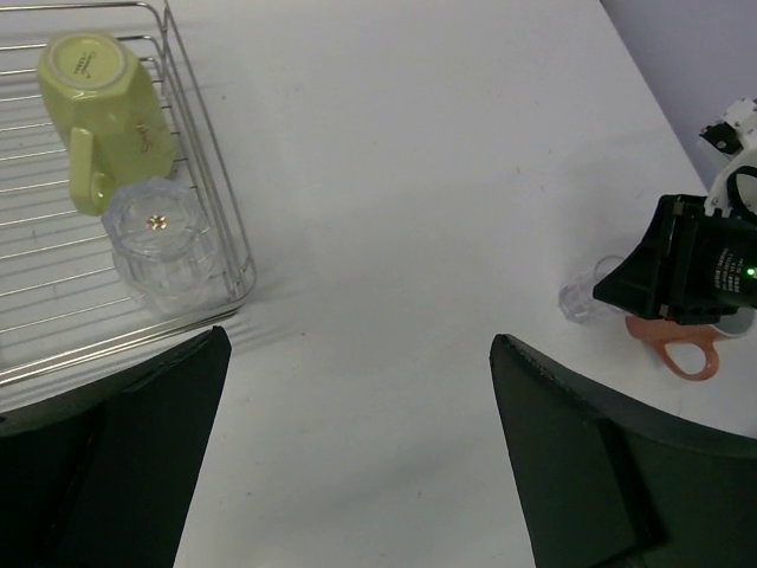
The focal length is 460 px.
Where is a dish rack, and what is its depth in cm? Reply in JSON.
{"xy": [69, 314], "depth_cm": 38.8}
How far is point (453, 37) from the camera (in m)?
0.61
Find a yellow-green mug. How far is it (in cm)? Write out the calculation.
Pixel: (96, 85)
Endpoints: (58, 131), (159, 102)
Size in the image = sqrt((159 - 58)^2 + (131 - 102)^2) = 105 px
Real size ≈ 7.4 cm
Distance = focal length * real size / size in the image = 460 * 7.4 / 105 = 32.4 cm
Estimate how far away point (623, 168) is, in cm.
61.4
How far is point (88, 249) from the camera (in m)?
0.41
